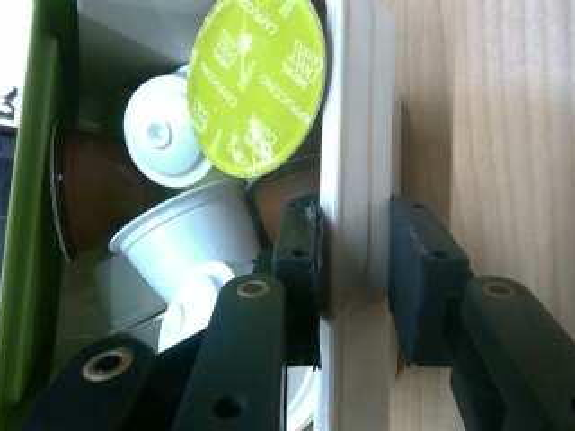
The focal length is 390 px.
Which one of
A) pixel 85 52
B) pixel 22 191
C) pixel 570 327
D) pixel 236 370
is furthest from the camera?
pixel 85 52

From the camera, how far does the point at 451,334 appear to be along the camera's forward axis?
7.3cm

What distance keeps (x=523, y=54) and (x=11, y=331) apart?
17.5 cm

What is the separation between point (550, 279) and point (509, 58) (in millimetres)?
71

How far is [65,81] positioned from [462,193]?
0.145 metres

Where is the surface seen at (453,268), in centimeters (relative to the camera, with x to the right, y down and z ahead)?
(3.1, 1.0, 7.1)

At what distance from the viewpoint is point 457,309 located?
2.81 inches

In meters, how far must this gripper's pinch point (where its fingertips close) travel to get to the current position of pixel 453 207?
0.049

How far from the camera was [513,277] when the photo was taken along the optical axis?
0.114m

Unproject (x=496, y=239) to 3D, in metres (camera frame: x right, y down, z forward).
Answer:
(0.067, 0.008, 0.120)

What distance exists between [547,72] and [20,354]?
176 mm

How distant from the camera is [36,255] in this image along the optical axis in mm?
125

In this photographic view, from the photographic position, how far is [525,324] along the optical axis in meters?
0.059

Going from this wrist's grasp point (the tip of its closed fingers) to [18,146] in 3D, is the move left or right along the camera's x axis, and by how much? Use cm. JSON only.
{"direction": "left", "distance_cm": 9.8}

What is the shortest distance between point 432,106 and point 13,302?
15.5 centimetres

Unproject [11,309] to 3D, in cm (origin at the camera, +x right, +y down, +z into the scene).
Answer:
(-8.0, 2.7, 11.9)

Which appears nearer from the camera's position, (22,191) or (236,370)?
(236,370)

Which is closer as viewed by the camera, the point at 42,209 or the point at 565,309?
the point at 565,309

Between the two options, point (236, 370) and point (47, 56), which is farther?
point (47, 56)

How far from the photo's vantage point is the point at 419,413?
0.143 meters

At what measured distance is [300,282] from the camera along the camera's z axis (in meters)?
0.077

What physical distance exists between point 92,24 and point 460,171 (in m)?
0.131

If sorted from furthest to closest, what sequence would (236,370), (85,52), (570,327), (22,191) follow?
1. (85,52)
2. (22,191)
3. (570,327)
4. (236,370)

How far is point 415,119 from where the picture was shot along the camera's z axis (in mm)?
156

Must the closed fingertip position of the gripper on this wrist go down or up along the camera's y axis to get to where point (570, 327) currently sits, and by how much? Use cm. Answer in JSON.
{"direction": "down", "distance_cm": 2.3}

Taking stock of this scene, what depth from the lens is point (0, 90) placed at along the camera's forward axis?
4.524 ft

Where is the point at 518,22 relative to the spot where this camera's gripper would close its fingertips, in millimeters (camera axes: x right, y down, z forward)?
(56, -69, 6)
